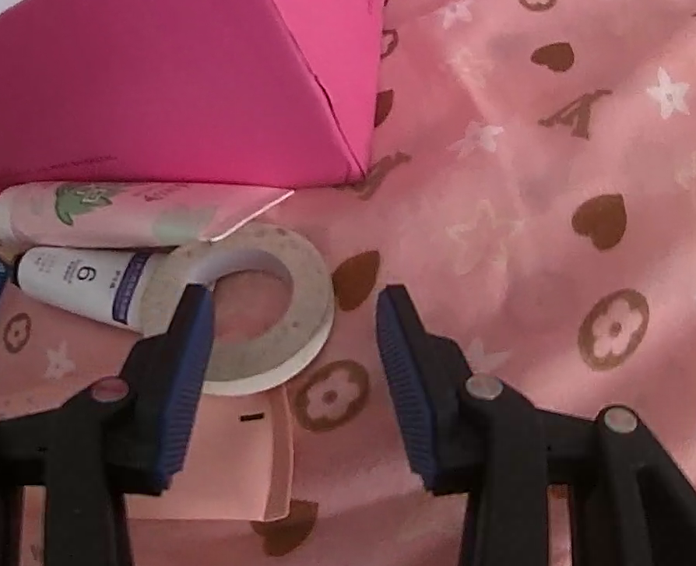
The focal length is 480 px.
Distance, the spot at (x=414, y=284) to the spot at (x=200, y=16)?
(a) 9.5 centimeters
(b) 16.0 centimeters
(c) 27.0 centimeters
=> a
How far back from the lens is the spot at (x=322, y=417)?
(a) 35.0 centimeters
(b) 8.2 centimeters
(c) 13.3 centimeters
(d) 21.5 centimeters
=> c
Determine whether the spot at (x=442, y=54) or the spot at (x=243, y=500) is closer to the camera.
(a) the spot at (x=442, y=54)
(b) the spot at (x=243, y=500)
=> b
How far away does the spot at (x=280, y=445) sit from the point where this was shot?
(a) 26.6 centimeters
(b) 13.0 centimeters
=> b
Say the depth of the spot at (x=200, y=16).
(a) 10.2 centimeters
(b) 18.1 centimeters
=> a
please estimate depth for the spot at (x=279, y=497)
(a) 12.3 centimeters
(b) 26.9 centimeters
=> a
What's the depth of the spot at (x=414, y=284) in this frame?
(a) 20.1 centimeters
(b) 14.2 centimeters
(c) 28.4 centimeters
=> b
